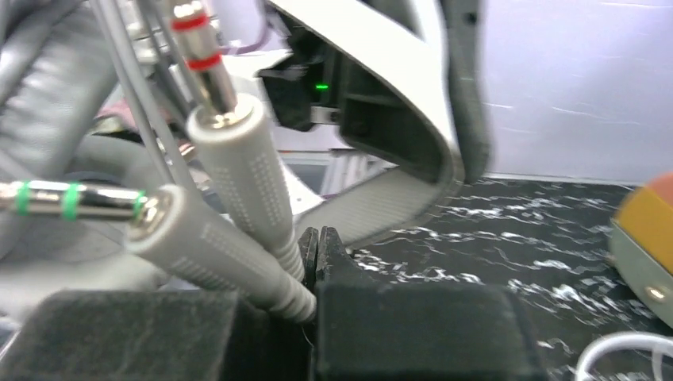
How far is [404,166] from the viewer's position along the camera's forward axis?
0.139m

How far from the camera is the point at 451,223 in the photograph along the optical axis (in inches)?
26.73

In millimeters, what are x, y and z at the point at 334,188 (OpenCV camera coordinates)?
(-6, -12, 779)

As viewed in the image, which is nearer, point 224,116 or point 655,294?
point 224,116

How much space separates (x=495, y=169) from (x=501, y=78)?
0.690 ft

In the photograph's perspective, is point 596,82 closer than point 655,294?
No

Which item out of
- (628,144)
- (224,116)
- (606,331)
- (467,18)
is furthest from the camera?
(628,144)

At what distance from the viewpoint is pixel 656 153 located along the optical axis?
0.690 meters

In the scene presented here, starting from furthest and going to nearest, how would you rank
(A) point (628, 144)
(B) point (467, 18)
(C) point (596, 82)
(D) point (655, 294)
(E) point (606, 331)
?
(A) point (628, 144) > (C) point (596, 82) > (E) point (606, 331) > (D) point (655, 294) > (B) point (467, 18)

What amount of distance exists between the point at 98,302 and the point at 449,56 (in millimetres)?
147

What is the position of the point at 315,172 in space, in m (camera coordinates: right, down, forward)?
(-0.052, -0.051, 0.826)

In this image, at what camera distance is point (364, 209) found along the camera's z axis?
0.152 meters

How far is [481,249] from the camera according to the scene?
0.634 m

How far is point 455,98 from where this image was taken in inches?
5.21

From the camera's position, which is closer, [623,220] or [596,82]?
[623,220]

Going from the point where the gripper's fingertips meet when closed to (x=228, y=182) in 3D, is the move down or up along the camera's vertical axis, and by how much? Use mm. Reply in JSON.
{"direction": "up", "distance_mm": 20}

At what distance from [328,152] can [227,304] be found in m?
0.833

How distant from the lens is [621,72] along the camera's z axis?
58.7cm

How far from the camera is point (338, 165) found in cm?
82.8

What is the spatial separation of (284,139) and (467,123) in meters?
0.768

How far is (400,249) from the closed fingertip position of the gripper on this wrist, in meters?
0.527

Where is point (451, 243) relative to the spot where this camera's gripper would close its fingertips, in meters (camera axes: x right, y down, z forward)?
(0.224, 0.076, 0.501)

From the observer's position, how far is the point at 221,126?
6.3 centimetres

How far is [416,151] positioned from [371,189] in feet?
0.095

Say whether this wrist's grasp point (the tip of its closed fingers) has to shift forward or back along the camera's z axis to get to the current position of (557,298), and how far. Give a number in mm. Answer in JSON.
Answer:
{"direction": "forward", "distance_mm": 407}

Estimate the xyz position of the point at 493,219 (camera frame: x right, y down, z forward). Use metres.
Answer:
(0.307, 0.050, 0.674)

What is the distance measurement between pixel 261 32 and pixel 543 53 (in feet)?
1.679
